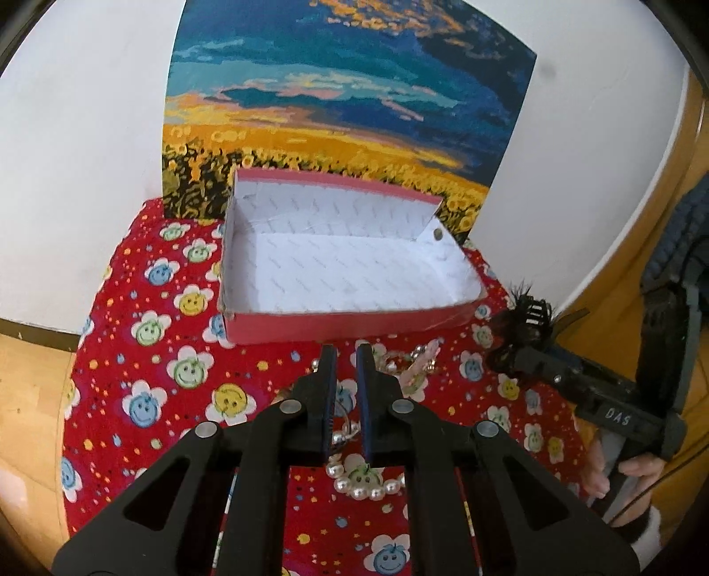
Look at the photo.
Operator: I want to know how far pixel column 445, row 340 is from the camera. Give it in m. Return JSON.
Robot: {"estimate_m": 0.327}
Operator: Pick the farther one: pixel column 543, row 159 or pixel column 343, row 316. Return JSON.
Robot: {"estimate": "pixel column 543, row 159"}
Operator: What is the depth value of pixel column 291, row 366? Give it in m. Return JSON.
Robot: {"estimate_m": 0.252}
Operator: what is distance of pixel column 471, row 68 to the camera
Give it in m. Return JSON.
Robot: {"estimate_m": 0.288}
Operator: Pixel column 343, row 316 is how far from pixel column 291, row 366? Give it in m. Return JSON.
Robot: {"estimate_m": 0.071}
